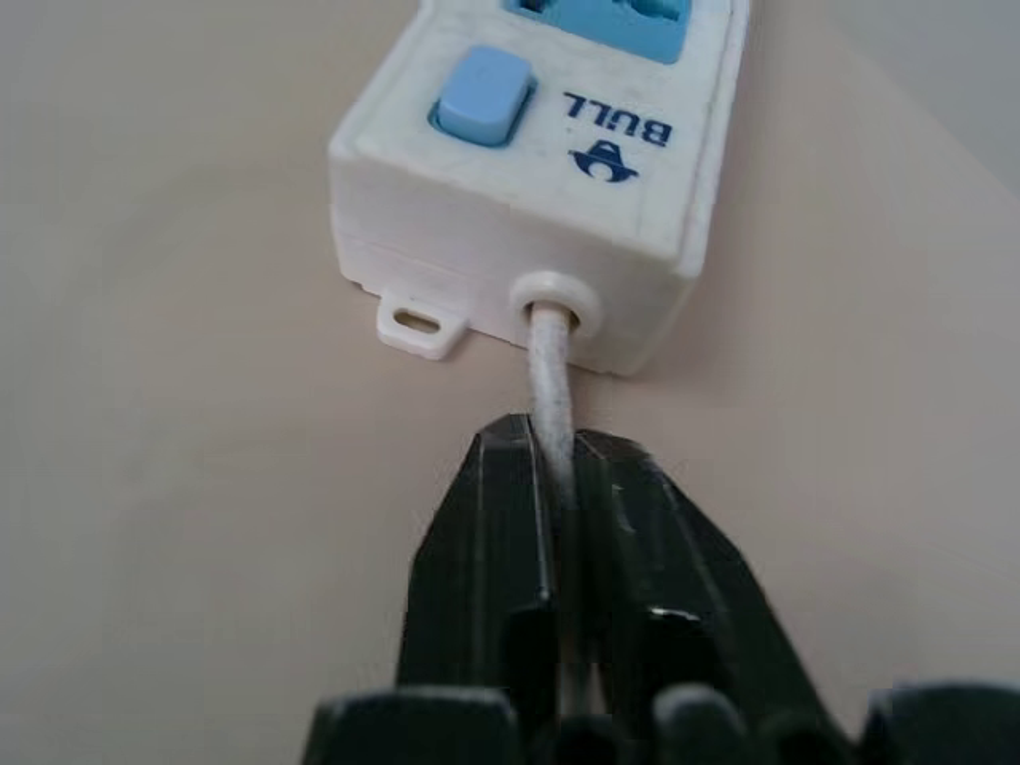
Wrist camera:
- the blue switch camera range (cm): 10
